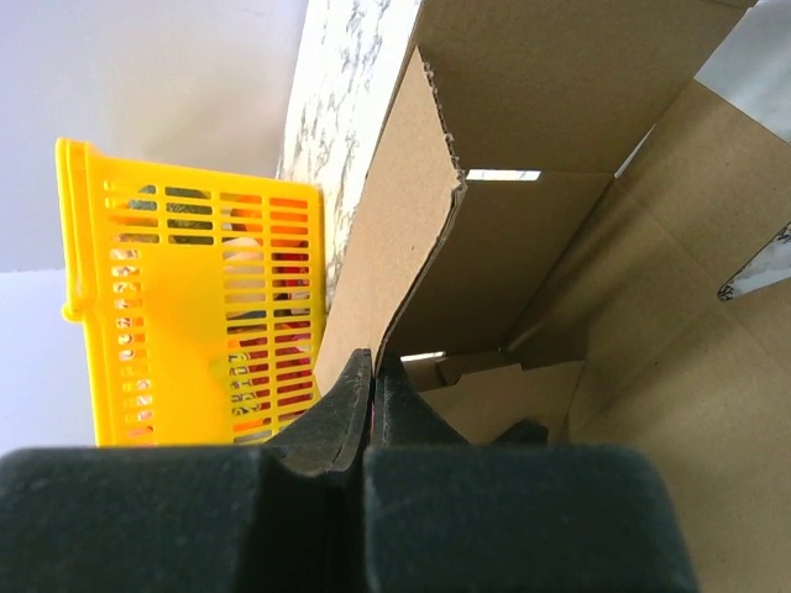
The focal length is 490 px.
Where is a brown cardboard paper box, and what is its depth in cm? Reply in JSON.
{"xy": [583, 274], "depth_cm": 20.5}
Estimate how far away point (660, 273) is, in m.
0.172
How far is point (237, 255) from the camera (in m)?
0.498
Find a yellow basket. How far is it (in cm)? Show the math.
Location: (195, 266)
Endpoints: (67, 293), (323, 286)
Span in pixels = √((323 - 67)² + (293 - 286)²) = 256 px
Real span ≈ 24.2 cm
Depth = focal length · real span / span in pixels = 490 · 24.2 / 256 = 46.3 cm
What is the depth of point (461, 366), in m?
0.231
